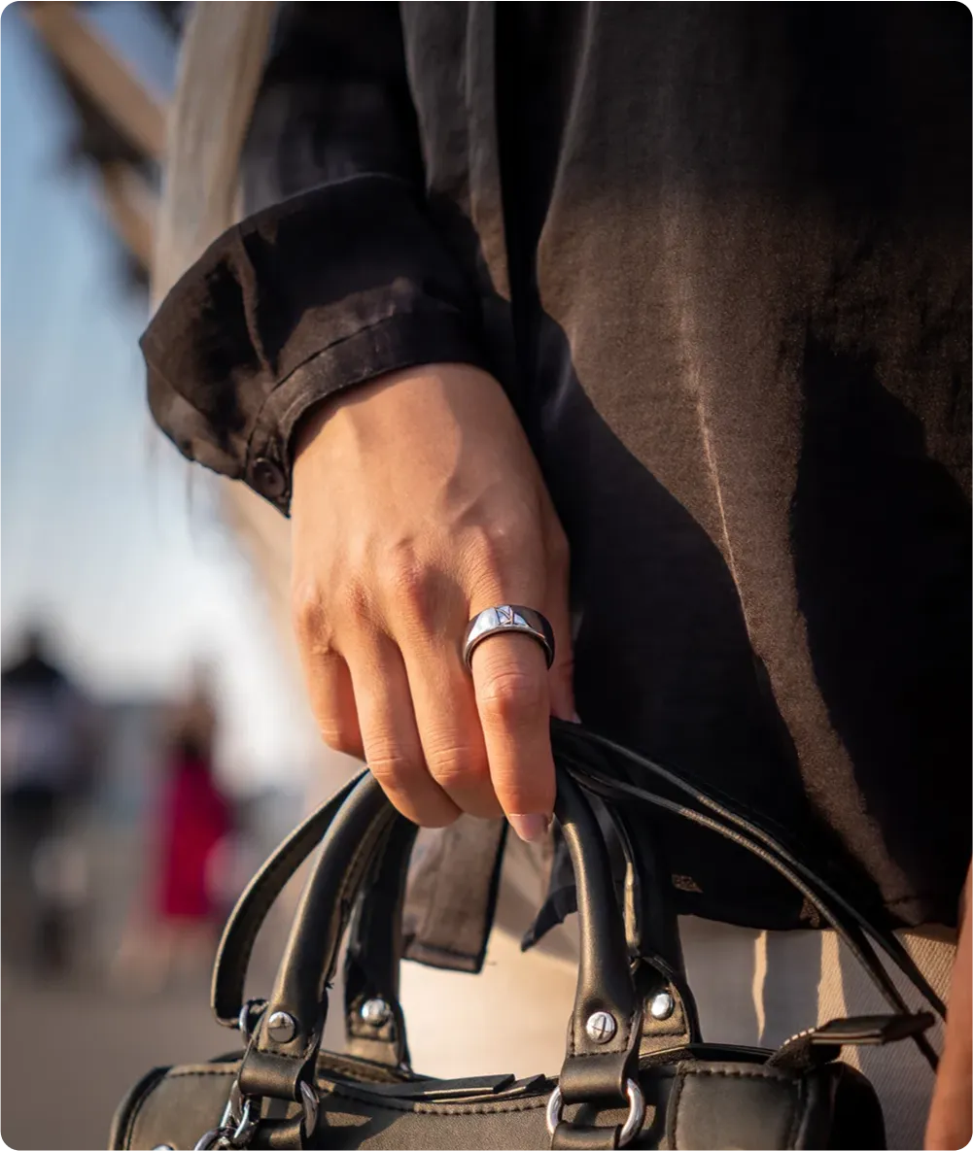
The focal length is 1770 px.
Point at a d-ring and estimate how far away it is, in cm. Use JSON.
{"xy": [627, 1126], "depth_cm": 41.4}
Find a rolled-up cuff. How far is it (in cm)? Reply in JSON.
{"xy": [300, 323], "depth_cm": 50.6}
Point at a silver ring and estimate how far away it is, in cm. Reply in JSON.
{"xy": [508, 624], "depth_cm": 44.8}
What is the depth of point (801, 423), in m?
0.45
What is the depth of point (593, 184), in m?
0.49
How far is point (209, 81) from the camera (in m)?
0.58
